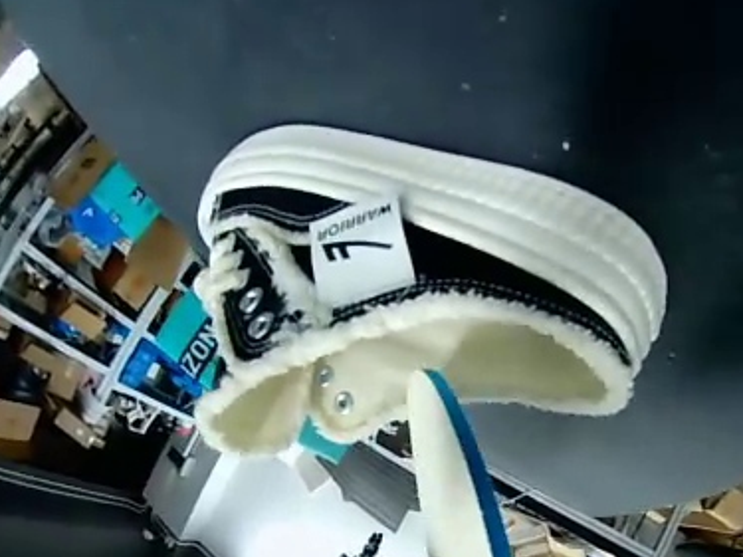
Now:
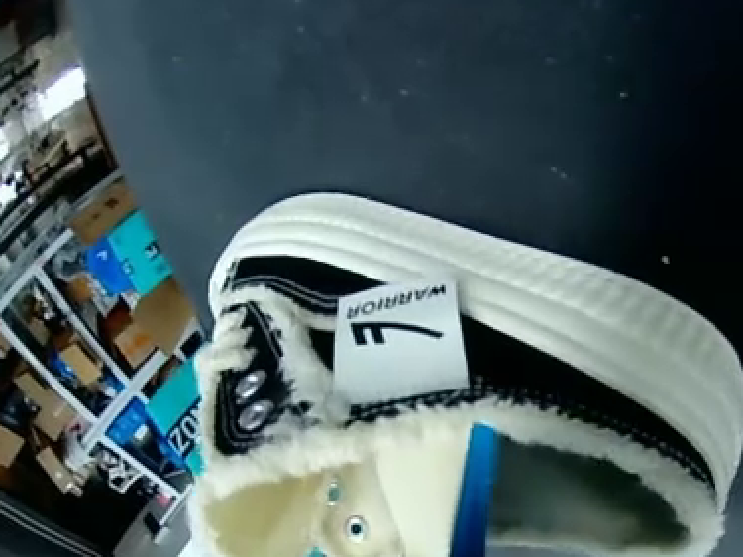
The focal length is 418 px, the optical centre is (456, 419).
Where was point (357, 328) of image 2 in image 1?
[327, 247]
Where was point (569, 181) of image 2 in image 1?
[486, 105]
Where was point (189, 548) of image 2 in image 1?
[216, 471]
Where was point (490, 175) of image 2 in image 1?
[423, 106]
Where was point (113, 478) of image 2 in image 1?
[133, 421]
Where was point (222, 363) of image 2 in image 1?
[223, 286]
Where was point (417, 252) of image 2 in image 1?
[371, 172]
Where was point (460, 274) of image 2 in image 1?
[406, 189]
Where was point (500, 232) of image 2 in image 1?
[440, 146]
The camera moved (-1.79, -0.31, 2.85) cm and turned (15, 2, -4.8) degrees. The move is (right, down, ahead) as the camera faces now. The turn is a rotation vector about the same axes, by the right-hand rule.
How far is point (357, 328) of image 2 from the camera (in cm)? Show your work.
In image 1: (327, 247)
Lens distortion: too large to triangulate
Depth ≈ 10.8 cm
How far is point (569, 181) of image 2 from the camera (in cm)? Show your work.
In image 1: (486, 105)
Lens distortion: too large to triangulate
Depth ≈ 9.4 cm
